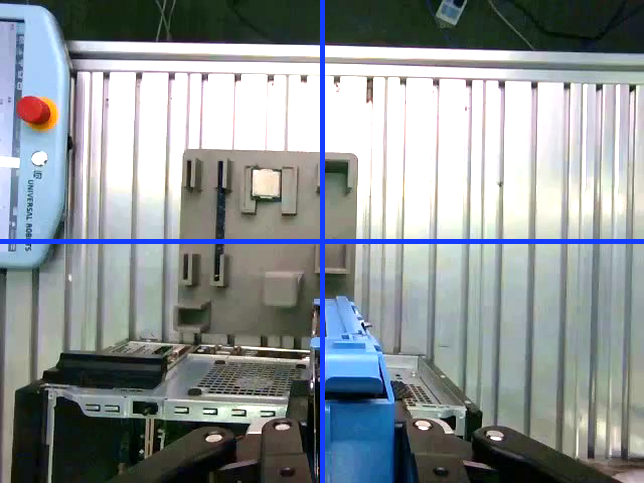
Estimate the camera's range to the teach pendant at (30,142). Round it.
45 cm

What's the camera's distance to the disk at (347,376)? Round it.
12 cm

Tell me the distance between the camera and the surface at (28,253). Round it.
44 cm

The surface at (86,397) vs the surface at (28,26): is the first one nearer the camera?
Yes

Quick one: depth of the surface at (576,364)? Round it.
48 cm

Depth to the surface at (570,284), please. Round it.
48 cm

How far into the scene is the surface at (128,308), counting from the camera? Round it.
48 cm

